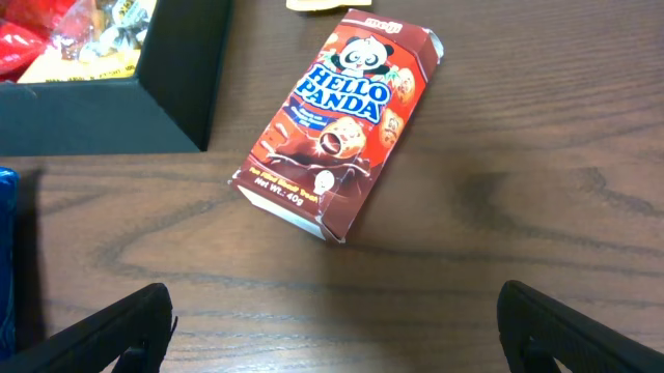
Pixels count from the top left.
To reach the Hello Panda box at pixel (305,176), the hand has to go left.
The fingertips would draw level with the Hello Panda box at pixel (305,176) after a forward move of ninety-one millimetres.
